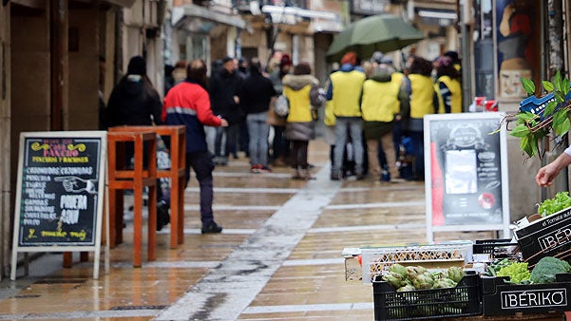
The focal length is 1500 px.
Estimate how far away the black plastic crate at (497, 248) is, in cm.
782.4
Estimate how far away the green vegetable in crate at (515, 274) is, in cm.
710.9
